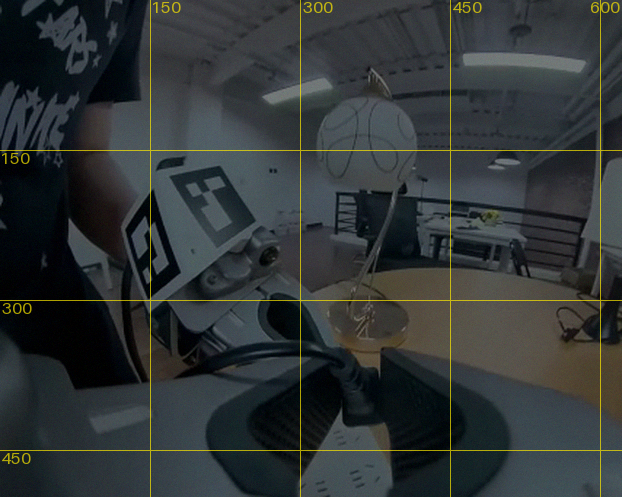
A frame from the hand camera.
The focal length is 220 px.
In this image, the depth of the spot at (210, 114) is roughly 3.09 m.
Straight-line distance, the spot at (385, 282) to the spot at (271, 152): 4.32 m.
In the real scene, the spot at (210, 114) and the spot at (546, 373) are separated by 4.16 m, point to point.
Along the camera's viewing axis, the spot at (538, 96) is 1.71 m out.
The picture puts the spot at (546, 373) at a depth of 0.18 m.
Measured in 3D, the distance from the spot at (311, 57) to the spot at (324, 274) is 3.01 m.
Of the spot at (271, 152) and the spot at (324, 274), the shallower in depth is the spot at (324, 274).
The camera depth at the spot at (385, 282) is 0.57 m.
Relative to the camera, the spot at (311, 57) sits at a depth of 2.52 m.
